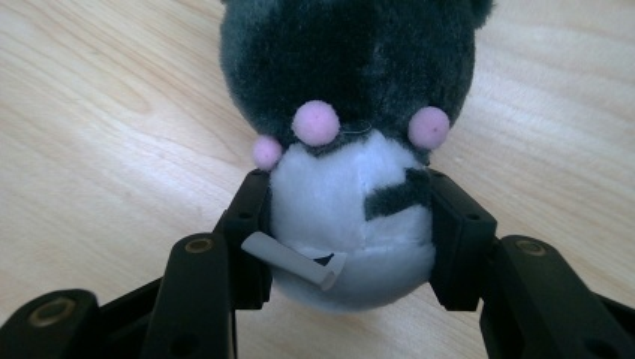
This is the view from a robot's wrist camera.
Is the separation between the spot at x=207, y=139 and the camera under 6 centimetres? Nope
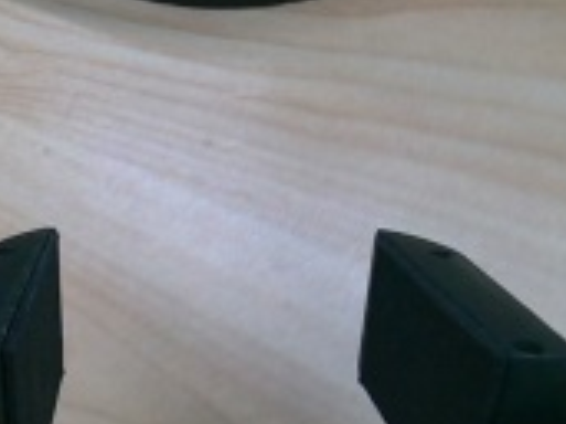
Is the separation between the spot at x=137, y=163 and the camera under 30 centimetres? Yep
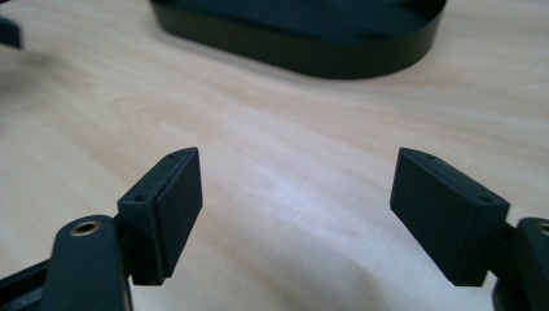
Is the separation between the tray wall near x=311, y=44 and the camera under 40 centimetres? Yep
